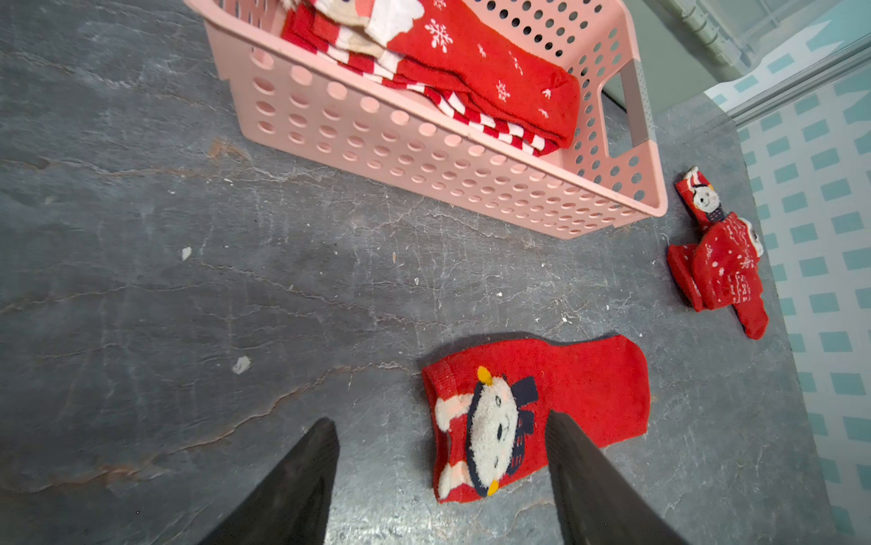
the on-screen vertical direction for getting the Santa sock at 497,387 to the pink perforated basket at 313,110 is up
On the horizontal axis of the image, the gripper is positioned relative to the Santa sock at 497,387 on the left.
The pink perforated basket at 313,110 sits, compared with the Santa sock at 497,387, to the left in the photo.
